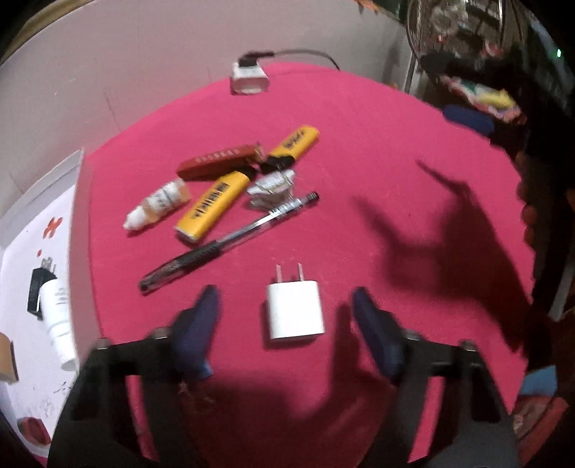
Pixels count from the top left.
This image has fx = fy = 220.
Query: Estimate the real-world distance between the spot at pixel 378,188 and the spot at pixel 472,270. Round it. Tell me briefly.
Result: I get 11 cm.
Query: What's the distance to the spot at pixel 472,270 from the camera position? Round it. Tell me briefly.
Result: The spot at pixel 472,270 sits about 14 cm away.
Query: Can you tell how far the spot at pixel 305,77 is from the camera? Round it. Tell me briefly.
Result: The spot at pixel 305,77 sits about 34 cm away.
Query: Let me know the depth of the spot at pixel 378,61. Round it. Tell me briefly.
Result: I'd estimate 85 cm.
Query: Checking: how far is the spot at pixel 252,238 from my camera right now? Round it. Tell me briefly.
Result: It's 15 cm away.
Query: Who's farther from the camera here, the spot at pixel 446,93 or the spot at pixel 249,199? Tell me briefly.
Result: The more distant is the spot at pixel 446,93.
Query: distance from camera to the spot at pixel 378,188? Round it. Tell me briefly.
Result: Estimated at 18 cm.
